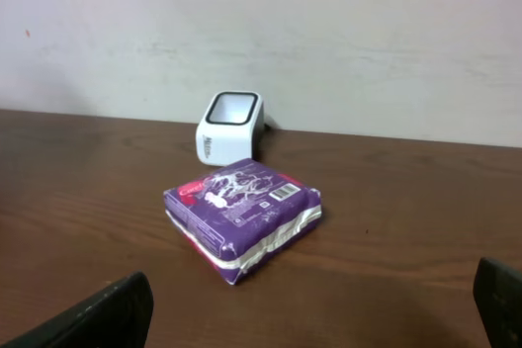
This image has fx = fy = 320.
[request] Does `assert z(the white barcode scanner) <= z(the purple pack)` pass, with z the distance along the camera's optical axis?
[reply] no
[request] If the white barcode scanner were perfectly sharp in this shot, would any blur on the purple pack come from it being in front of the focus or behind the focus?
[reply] in front of the focus
